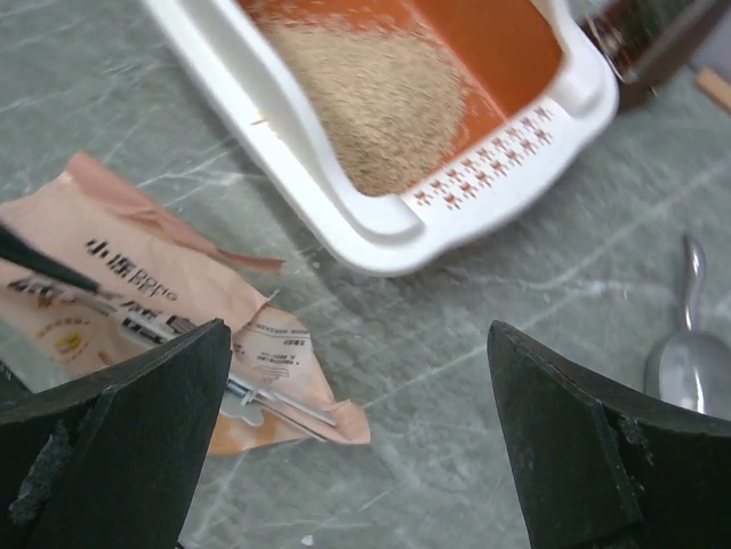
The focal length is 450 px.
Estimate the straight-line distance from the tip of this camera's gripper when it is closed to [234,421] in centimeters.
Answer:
19.3

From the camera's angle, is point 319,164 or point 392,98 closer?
point 319,164

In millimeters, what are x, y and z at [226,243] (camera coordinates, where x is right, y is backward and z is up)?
(-142, -433, 28)

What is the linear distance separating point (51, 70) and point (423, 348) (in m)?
0.47

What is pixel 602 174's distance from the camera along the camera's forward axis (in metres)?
0.48

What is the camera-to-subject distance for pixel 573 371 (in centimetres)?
9.9

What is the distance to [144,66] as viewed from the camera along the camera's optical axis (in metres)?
0.46

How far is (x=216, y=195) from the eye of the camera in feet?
1.45

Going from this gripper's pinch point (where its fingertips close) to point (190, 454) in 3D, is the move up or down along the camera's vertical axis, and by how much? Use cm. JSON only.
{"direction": "down", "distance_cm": 2.8}

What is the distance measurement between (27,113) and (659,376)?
0.68 m

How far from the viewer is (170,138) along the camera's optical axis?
0.45 m

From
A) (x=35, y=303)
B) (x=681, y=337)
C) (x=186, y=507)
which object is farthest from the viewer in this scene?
(x=681, y=337)

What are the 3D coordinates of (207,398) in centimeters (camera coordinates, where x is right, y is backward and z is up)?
(-4.7, -12.6, -3.6)

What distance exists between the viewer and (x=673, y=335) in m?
0.45

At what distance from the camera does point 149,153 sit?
17.47 inches

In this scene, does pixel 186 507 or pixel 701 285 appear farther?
pixel 701 285

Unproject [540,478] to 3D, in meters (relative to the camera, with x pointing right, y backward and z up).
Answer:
(0.038, -0.101, -0.047)

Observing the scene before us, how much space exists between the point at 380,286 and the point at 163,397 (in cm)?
34.1

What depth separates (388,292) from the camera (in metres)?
0.44

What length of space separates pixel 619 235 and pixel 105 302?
0.47 metres

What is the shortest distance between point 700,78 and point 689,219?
0.577 feet

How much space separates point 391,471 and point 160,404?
1.133 feet

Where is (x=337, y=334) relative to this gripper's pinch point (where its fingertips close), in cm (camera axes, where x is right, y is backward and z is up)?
(-2.9, -27.5, -4.1)

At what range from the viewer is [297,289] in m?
0.43

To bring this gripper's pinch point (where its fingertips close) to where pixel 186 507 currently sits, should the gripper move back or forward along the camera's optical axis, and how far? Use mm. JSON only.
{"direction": "back", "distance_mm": 34}

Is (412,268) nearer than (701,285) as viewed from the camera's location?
Yes

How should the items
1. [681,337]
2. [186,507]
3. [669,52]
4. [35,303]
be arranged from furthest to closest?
[681,337]
[669,52]
[35,303]
[186,507]
